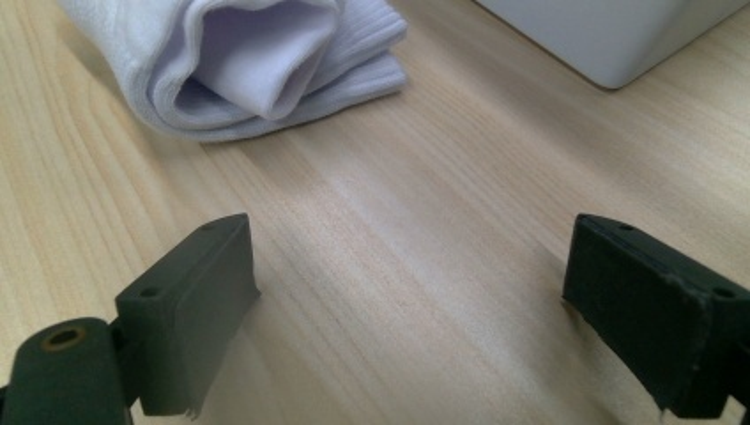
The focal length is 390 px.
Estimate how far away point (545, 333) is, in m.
0.10
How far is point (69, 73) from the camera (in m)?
0.14
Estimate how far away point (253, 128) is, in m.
0.12
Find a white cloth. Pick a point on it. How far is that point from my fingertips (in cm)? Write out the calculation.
Where the fingertips would meet: pixel (404, 234), depth ≈ 11.2 cm
White cloth: pixel (236, 68), depth ≈ 10.4 cm
Forward = object depth − fingertip depth = 10.4 − 11.2 = -0.8 cm
Right of the fingertips ≈ -4.6 cm
Down from the fingertips ≈ -4.6 cm
Total distance = √(forward² + right² + down²) = √((-0.8)² + (-4.6)² + (-4.6)²) = 6.6 cm
